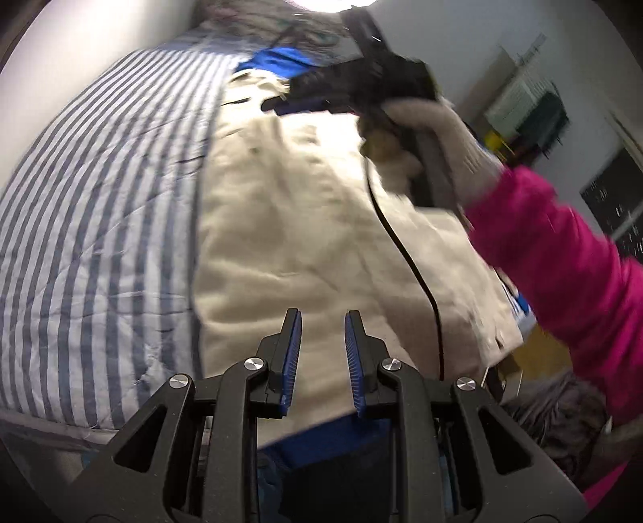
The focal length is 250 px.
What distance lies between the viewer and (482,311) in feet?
0.916

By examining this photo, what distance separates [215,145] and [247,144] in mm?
33

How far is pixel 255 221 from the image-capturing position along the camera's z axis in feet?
0.580

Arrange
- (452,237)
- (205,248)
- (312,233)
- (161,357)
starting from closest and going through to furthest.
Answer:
(161,357) < (205,248) < (312,233) < (452,237)

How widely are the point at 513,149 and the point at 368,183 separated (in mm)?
2994

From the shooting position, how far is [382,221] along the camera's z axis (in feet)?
0.911

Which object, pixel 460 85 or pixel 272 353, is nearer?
pixel 272 353

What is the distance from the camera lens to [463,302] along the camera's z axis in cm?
27.0

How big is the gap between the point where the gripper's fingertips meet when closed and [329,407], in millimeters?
60

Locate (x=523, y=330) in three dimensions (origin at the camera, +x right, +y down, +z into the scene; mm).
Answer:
(396, 146, 350)

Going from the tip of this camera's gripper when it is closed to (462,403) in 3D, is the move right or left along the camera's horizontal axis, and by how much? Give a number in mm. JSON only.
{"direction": "right", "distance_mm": 43}

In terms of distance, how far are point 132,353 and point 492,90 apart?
3186 millimetres

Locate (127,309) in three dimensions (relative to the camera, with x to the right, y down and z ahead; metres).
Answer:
(-0.131, 0.036, 0.127)

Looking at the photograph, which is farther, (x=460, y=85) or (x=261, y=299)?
(x=460, y=85)

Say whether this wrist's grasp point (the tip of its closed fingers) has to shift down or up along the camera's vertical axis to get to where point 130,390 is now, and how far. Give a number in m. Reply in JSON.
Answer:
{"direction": "down", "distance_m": 0.047}

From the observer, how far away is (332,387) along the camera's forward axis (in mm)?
144

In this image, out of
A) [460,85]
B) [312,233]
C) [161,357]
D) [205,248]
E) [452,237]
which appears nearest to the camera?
[161,357]

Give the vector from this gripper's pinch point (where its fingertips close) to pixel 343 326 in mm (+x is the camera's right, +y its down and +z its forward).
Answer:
(16, 15, 40)

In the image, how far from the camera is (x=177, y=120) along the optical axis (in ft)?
0.795

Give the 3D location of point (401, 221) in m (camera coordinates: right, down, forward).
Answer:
(0.101, -0.044, 0.299)

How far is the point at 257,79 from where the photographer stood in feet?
1.088

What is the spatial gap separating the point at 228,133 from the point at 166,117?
0.115m

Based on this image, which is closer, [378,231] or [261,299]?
[261,299]

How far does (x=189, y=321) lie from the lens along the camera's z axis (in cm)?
14.6

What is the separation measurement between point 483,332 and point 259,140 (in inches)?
14.11

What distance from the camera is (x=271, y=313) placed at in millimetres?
155

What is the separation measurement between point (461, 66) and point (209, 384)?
272.3 centimetres
